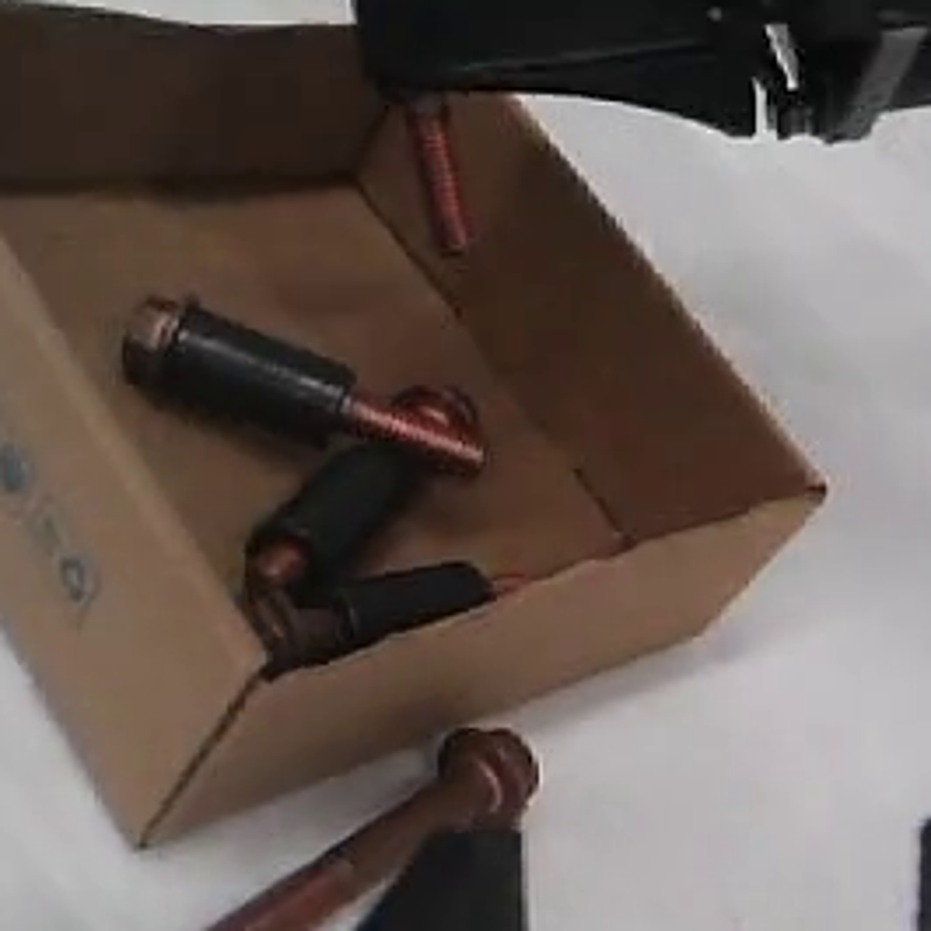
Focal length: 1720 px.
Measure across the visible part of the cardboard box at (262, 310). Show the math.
Actual size: about 15.6 cm
Edges: (83, 11), (500, 707)
Size in pixels = sqrt((500 - 83)^2 + (707 - 11)^2) = 811 px
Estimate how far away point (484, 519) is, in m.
0.372
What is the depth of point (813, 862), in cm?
36.0
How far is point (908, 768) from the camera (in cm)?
39.7
